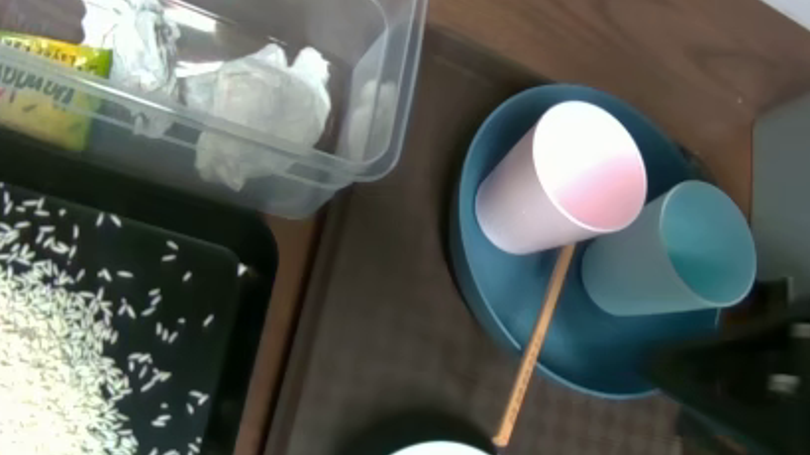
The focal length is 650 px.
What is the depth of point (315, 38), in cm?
39.0
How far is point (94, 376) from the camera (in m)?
0.316
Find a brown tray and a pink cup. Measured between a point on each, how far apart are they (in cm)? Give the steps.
Brown tray: pixel (399, 361), depth ≈ 37.9 cm
Pink cup: pixel (561, 192), depth ≈ 35.2 cm
Difference in the image plane ≈ 12.9 cm
Depth difference = 37.9 - 35.2 = 2.7 cm
Total distance = sqrt(difference in the image plane^2 + depth difference^2) = sqrt(12.9^2 + 2.7^2) = 13.2 cm
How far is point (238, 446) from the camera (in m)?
0.336
